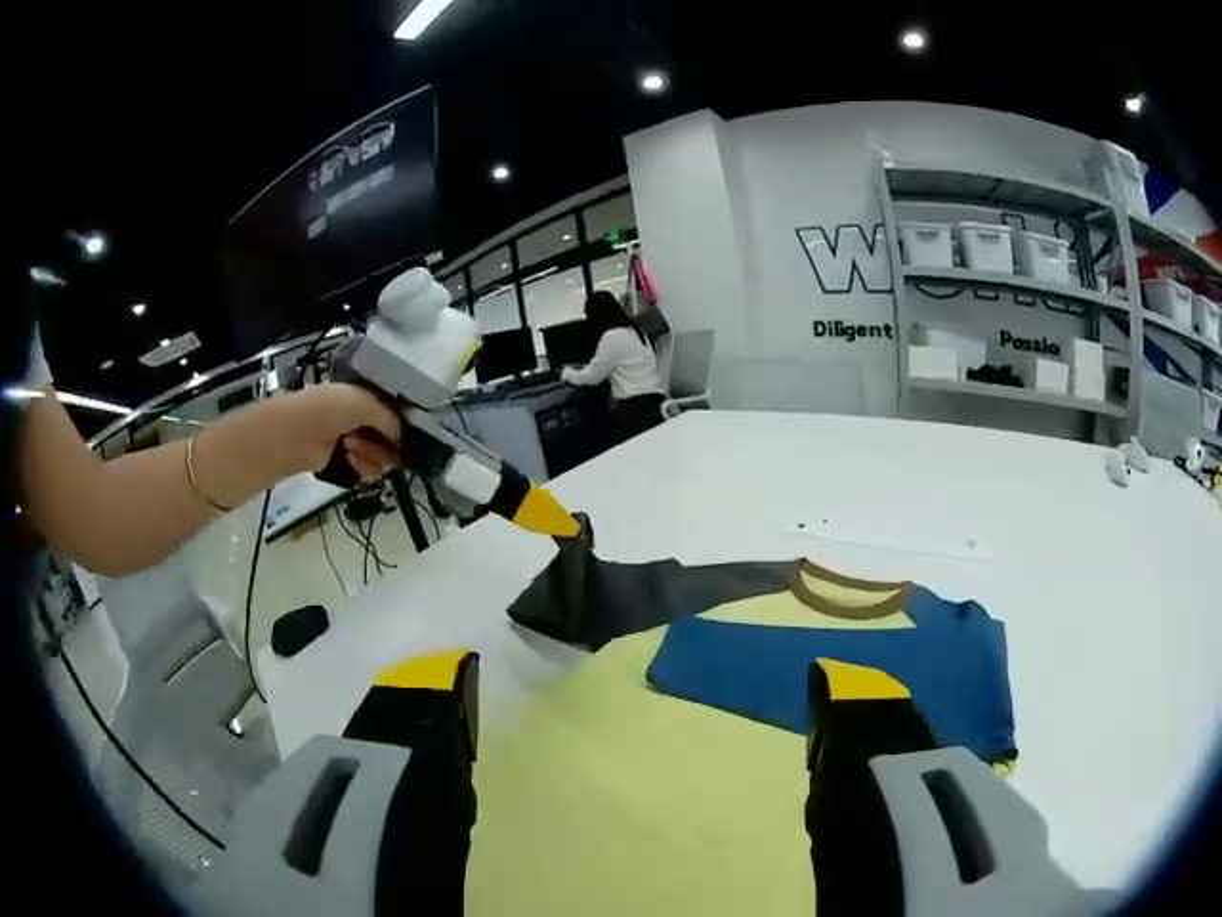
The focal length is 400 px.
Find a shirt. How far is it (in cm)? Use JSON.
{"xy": [625, 358], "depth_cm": 208.2}
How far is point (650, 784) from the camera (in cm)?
20.3
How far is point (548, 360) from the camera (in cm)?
379.9
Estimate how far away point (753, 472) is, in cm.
66.9
